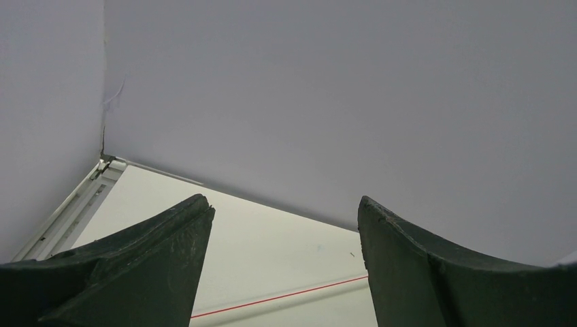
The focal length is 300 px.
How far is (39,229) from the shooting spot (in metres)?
0.480

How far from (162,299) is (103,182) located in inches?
23.17

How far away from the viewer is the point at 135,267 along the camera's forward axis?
80 millimetres

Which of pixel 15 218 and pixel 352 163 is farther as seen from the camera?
pixel 352 163

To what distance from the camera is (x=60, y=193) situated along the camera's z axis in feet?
1.668

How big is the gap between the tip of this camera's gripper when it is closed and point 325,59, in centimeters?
37.8

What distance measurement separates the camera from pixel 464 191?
62.8 cm

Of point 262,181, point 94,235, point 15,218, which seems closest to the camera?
point 15,218

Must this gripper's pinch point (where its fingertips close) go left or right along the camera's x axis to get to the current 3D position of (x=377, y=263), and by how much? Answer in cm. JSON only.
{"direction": "right", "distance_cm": 3.6}

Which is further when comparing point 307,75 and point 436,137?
point 436,137

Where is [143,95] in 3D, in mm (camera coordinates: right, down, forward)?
(-273, -130, 535)

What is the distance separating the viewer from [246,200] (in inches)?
25.40

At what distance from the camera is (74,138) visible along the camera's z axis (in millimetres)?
495

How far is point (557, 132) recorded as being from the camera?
0.530m

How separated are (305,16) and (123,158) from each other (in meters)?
0.474

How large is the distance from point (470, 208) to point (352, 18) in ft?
1.634

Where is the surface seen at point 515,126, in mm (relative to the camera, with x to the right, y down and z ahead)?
(402, -73, 527)

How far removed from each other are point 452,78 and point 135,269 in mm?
529

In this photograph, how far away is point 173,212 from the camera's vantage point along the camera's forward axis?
4.51 inches

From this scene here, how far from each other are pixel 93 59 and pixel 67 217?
27.5cm

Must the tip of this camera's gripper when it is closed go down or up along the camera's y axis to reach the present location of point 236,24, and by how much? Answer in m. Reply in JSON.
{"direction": "up", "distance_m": 0.233}

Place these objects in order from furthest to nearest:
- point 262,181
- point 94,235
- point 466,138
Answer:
point 262,181
point 466,138
point 94,235

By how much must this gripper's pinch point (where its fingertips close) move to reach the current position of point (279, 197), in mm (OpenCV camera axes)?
(-25, 52, 520)

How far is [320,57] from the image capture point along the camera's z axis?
1.544 feet

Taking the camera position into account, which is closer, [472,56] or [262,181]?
[472,56]

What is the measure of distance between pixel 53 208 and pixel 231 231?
307 mm

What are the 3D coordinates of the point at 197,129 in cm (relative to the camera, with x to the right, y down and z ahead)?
(-18.4, -7.3, 57.2)
